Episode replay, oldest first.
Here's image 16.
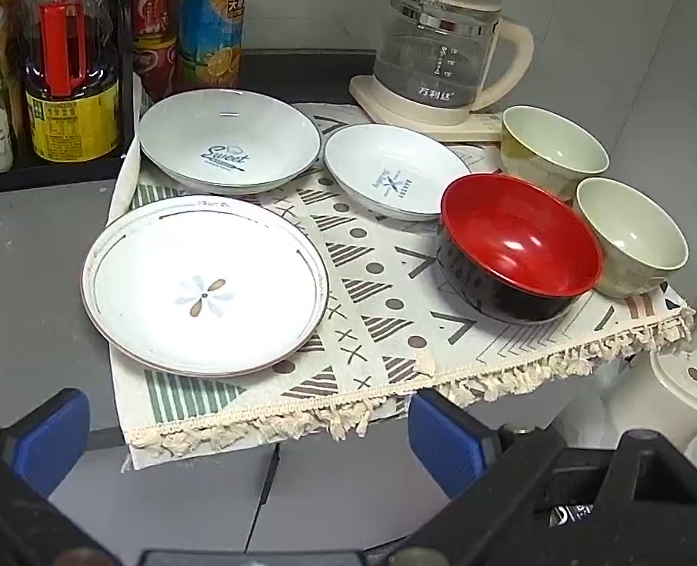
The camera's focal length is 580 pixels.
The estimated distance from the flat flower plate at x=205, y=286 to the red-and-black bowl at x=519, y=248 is 30.6 centimetres.
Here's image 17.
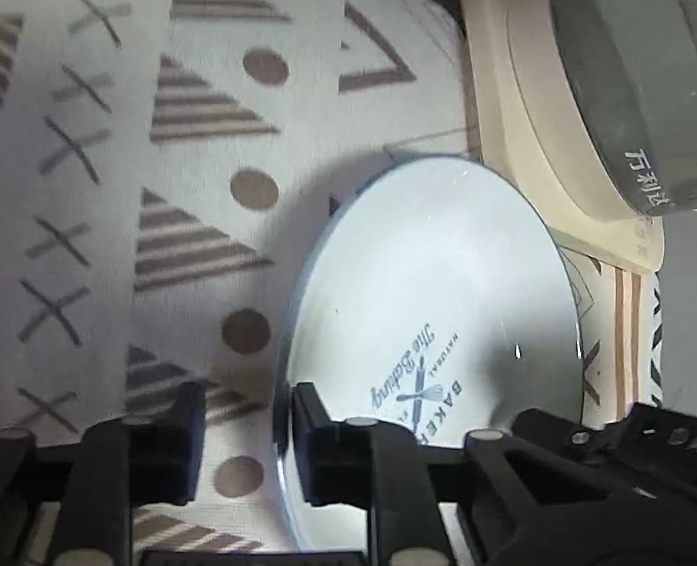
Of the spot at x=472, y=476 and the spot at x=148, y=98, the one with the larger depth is the spot at x=148, y=98.
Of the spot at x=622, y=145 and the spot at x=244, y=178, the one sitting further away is the spot at x=622, y=145.
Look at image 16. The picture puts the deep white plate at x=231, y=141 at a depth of 61.7 centimetres.
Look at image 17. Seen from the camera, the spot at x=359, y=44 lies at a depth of 20.9 centimetres.
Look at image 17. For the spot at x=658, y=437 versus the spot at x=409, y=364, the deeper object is the spot at x=409, y=364.
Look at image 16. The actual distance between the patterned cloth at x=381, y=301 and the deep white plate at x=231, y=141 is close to 26.3 centimetres.
